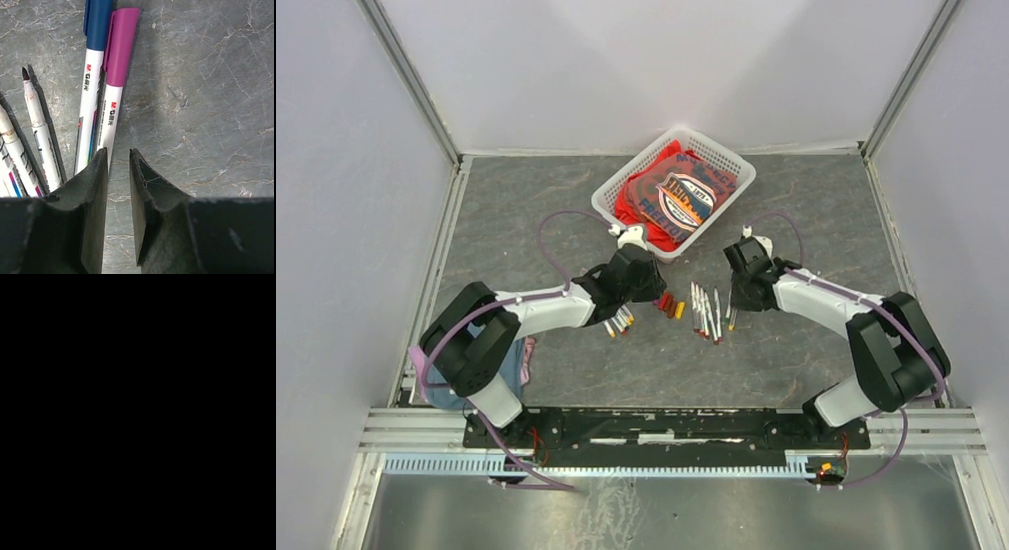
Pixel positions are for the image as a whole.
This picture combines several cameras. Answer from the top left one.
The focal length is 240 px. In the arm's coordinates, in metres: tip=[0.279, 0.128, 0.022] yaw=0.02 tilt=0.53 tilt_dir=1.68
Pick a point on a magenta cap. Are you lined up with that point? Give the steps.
Magenta cap: at (120, 42)
Going straight down, the gripper lands at: (119, 147)
Error right in the image ≈ 0.001 m
Error up in the image ≈ 0.068 m
Image right, in the arm's axes = (cos(yaw), sin(yaw)) = (cos(0.02), sin(0.02)) = (1.000, 0.020)
Image up, in the arm's axes = (-sin(yaw), cos(yaw)) = (-0.020, 1.000)
Move = error right * image right + error up * image up = 0.001 * (1.000, 0.020) + 0.068 * (-0.020, 1.000) = (0.000, 0.068) m
Target = tip + move = (0.279, 0.128) + (0.000, 0.068) = (0.279, 0.196) m
Length of the move = sqrt(0.000^2 + 0.068^2) = 0.068 m
Lined up (within 0.02 m)? 0.068 >= 0.02, so no
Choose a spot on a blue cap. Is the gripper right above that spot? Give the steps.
Blue cap: at (99, 8)
Going straight down, the gripper lands at: (119, 147)
Error right in the image ≈ -0.009 m
Error up in the image ≈ 0.083 m
Image right, in the arm's axes = (cos(yaw), sin(yaw)) = (cos(0.02), sin(0.02)) = (1.000, 0.020)
Image up, in the arm's axes = (-sin(yaw), cos(yaw)) = (-0.020, 1.000)
Move = error right * image right + error up * image up = -0.009 * (1.000, 0.020) + 0.083 * (-0.020, 1.000) = (-0.011, 0.083) m
Target = tip + move = (0.279, 0.128) + (-0.011, 0.083) = (0.268, 0.211) m
Length of the move = sqrt((-0.011)^2 + 0.083^2) = 0.084 m
Lined up (within 0.02 m)? 0.084 >= 0.02, so no
